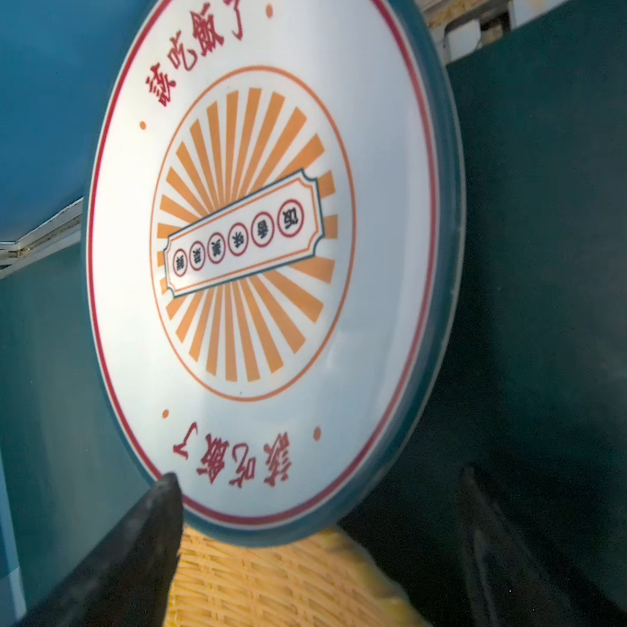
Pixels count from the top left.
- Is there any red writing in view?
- Yes, there is
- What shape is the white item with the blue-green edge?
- Round
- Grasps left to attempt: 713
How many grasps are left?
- 713 grasps
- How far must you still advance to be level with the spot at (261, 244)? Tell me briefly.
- Looks like 6.5 centimetres.
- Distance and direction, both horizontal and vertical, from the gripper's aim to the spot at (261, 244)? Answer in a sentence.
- Move the gripper 1.6 centimetres to the left and 4.1 centimetres up.
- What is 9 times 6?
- Nine times six is 54.
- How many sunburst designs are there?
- Just one
